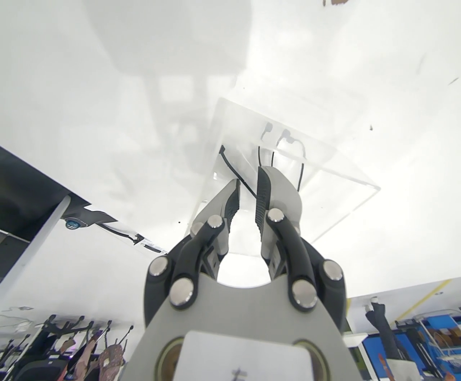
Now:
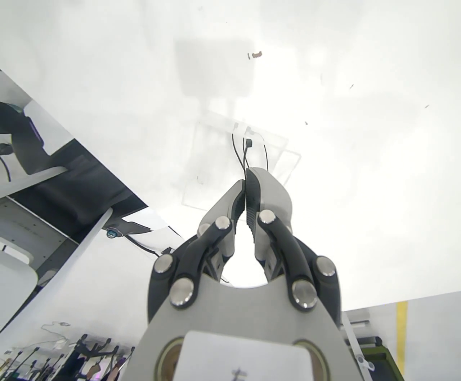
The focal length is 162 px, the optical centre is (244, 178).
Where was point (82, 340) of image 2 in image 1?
[50, 320]
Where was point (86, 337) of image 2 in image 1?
[54, 317]
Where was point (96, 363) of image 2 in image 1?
[70, 338]
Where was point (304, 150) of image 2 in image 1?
[350, 166]
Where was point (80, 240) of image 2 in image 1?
[32, 236]
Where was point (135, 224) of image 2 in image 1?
[102, 214]
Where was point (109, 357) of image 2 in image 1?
[84, 331]
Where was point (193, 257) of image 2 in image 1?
on the gripper
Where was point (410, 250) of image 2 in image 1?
[410, 256]
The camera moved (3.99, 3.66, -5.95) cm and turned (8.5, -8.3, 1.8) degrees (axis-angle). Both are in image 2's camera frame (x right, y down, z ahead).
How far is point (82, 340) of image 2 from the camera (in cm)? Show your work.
In image 1: (50, 320)
Lens distortion: too large to triangulate
Estimated depth ≈ 214.9 cm
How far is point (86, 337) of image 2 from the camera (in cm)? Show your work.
In image 1: (54, 317)
Lens distortion: too large to triangulate
Estimated depth ≈ 217.9 cm
